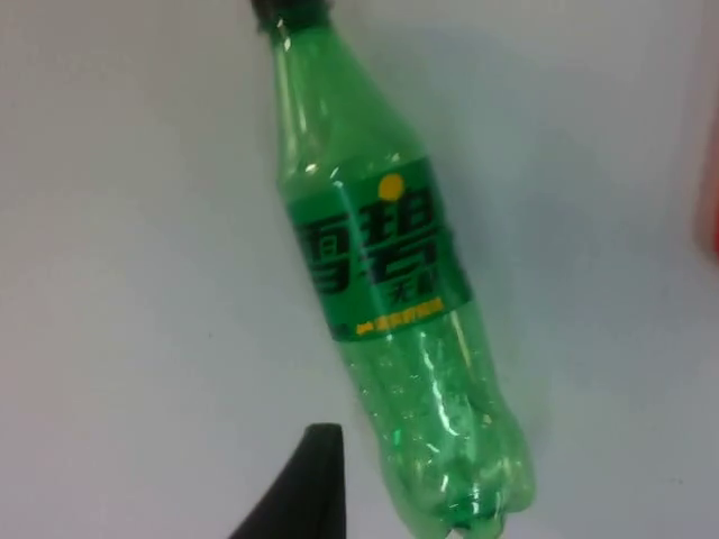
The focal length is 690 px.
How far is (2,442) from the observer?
11.84 inches

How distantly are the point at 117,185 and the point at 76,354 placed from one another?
7.5 centimetres

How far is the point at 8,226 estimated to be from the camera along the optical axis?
0.29 m

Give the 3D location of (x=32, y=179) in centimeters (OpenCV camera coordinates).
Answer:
(-13.9, -4.3, 29.1)

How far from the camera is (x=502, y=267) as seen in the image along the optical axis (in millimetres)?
316

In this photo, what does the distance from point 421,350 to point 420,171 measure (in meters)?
0.07

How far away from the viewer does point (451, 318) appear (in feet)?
0.88

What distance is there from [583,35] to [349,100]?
119 mm

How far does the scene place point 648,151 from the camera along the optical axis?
12.52 inches

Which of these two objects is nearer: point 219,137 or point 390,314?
point 390,314

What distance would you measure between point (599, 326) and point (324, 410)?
134 millimetres

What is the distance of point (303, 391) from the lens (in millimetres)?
312

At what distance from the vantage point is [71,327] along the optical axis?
299mm

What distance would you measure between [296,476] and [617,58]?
0.916 feet

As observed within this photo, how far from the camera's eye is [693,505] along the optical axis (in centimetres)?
33.9

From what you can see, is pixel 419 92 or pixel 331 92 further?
pixel 419 92

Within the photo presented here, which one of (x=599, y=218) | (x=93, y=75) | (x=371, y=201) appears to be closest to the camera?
(x=371, y=201)

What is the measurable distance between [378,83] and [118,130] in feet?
0.37

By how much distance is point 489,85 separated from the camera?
12.10 inches

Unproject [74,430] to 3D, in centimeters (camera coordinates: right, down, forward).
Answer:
(-12.6, 6.5, 30.3)

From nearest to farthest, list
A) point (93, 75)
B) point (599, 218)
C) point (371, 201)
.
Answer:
1. point (371, 201)
2. point (93, 75)
3. point (599, 218)

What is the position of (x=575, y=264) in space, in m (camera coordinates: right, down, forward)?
(0.098, -0.008, 0.320)

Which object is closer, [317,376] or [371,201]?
[371,201]
